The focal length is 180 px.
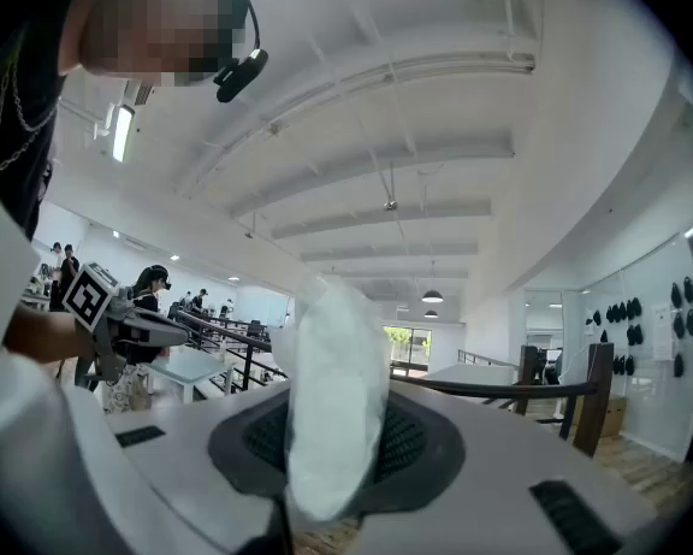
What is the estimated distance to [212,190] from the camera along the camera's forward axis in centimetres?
314.5

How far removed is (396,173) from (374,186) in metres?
0.47

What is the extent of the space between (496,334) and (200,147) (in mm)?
6237

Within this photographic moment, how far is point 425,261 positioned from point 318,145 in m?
4.30

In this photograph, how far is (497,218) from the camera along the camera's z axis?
8.635 feet

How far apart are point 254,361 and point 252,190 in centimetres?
320.0

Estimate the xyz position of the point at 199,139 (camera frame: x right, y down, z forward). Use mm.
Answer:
(-2074, -1987, 1794)

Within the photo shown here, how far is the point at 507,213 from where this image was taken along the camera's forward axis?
7.242ft

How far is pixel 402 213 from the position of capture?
11.653ft

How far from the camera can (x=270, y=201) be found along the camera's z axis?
3.29m

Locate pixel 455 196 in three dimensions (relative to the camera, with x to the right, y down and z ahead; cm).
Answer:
(196.4, -146.5, 287.6)

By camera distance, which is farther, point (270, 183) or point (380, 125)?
point (270, 183)

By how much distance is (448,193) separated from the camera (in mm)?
2841

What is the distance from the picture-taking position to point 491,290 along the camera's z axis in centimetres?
316.7

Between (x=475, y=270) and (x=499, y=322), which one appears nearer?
(x=499, y=322)

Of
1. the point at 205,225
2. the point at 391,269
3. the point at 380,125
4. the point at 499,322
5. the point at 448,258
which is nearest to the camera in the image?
the point at 380,125

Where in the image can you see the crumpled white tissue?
(333, 381)

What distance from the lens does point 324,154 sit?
242.6 cm
